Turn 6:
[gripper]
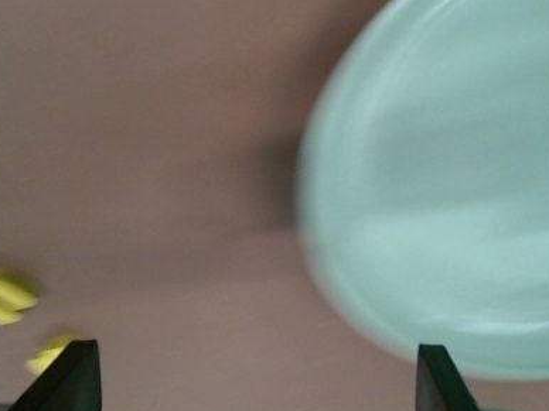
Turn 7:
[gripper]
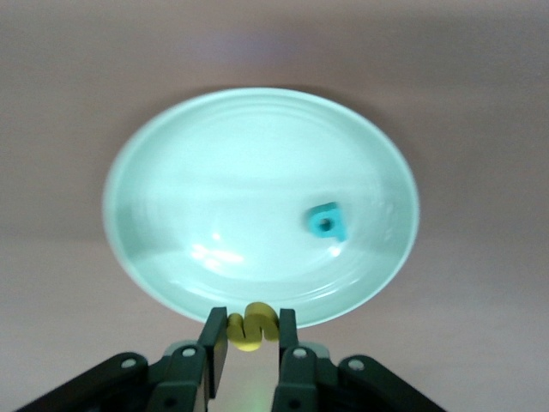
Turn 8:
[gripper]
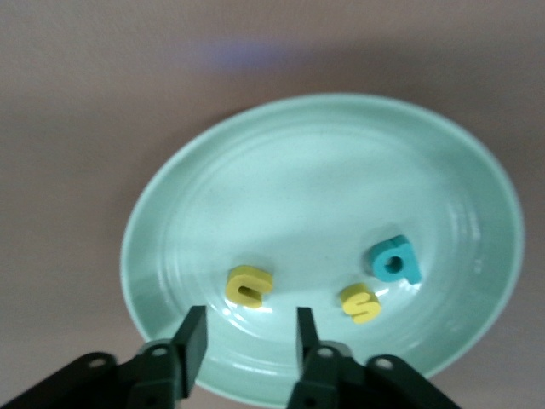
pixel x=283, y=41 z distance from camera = 13.6 cm
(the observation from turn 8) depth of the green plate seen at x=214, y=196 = 16.5 cm
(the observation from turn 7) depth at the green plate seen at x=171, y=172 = 21.3 cm
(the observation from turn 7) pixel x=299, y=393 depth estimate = 9.0 cm
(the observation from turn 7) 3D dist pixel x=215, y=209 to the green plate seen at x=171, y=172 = 3.9 cm
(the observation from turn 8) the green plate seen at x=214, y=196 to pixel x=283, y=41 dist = 7.8 cm
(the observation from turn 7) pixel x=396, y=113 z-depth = 19.5 cm
